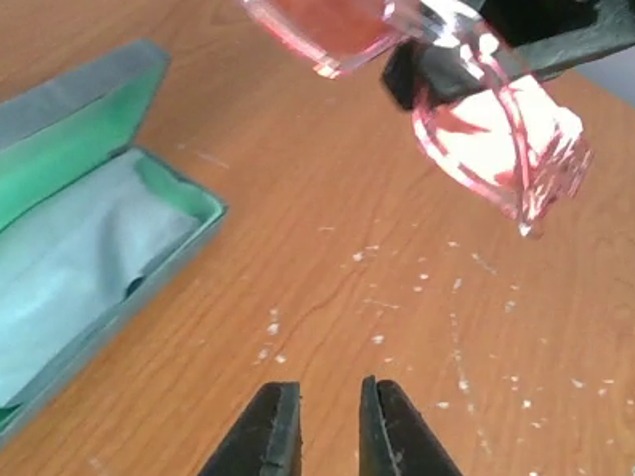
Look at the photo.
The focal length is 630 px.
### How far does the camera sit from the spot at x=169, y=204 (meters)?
The camera is 0.334 meters from the spot at x=169, y=204.

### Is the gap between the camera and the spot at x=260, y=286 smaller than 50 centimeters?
Yes

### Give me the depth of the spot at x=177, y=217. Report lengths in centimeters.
Roughly 33.0 centimeters from the viewpoint.

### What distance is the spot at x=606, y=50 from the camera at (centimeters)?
Estimated at 20.3 centimeters.

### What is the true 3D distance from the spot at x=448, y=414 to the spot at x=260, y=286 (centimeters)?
Roughly 11.6 centimeters in a straight line.

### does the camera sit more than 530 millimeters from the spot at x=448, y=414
No

